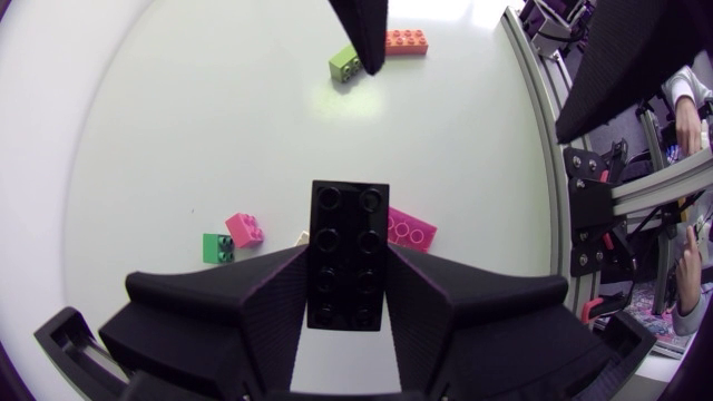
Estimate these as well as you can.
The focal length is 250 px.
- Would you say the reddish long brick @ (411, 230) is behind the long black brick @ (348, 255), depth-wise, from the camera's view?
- yes
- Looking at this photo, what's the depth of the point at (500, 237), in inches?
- 9.6 in
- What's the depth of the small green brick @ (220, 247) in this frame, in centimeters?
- 23.1 cm
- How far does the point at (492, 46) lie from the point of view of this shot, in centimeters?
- 31.0 cm
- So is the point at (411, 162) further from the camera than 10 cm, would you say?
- yes
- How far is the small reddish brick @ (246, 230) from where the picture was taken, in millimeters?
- 230 mm
